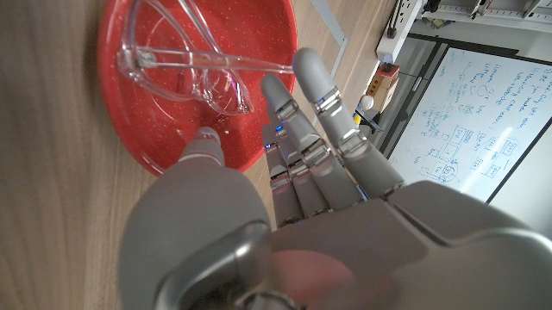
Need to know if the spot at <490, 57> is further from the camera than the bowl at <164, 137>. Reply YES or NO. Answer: YES
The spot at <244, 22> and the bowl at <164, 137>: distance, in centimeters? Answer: 11.4 cm
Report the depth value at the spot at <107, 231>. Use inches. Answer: 6.9 in
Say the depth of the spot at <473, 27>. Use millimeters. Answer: 1591 mm
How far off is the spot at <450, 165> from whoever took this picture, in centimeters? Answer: 164.8 cm
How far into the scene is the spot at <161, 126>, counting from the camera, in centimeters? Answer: 15.9 cm
